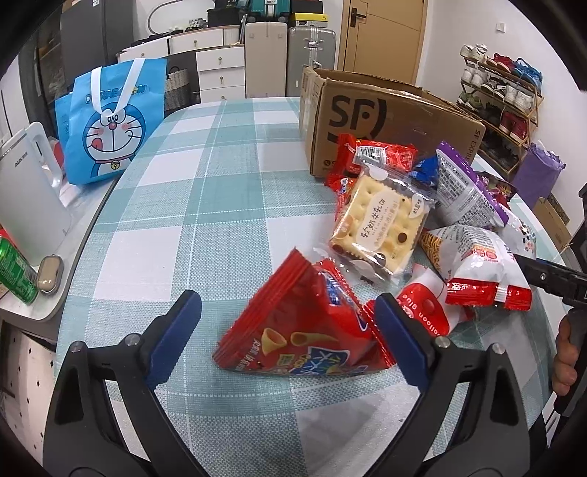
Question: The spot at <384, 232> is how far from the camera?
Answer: 14.6cm

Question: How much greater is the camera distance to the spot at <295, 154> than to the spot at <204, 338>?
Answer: 15.6cm

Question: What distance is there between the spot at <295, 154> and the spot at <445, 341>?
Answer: 26.5cm

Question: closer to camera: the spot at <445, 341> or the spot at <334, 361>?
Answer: the spot at <445, 341>

